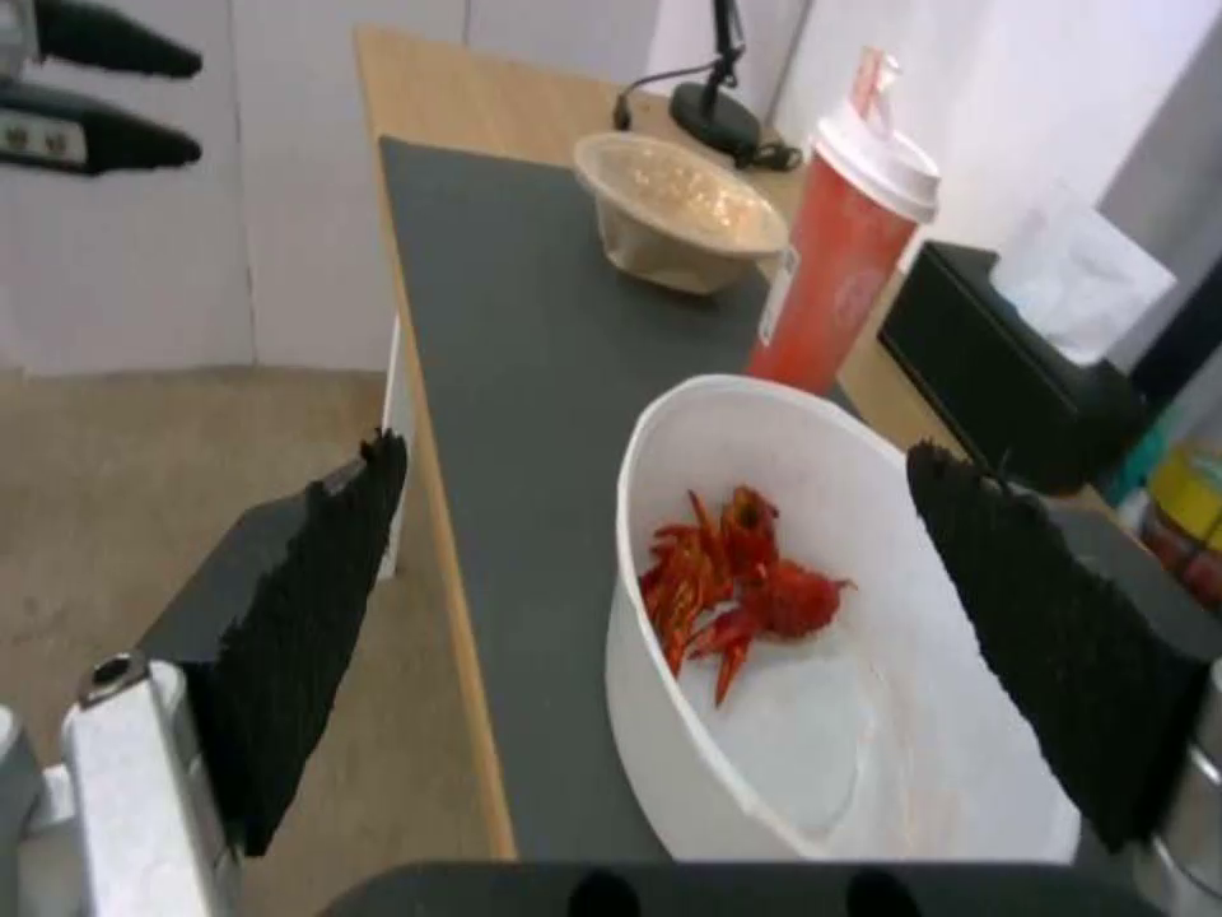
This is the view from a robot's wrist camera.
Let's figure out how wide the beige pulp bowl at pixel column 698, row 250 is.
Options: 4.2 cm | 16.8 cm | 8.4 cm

16.8 cm

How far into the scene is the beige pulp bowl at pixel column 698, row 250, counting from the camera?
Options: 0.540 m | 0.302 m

0.540 m

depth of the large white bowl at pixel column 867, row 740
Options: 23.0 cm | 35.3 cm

35.3 cm

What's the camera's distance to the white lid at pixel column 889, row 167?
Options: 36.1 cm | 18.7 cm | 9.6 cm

36.1 cm

